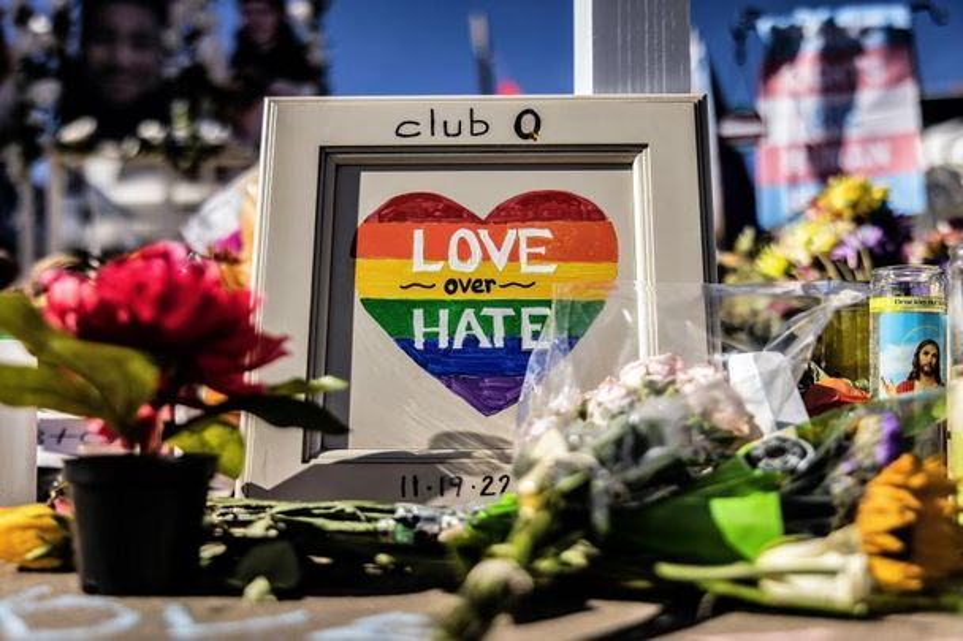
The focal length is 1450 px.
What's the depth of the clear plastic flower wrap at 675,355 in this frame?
108.5 cm
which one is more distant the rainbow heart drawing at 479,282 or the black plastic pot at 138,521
the rainbow heart drawing
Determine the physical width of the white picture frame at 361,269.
34.9 cm
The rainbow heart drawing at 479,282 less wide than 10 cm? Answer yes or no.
no
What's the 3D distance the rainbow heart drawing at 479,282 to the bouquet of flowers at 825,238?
55.8 cm
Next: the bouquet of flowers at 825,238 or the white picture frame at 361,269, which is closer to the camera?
the white picture frame
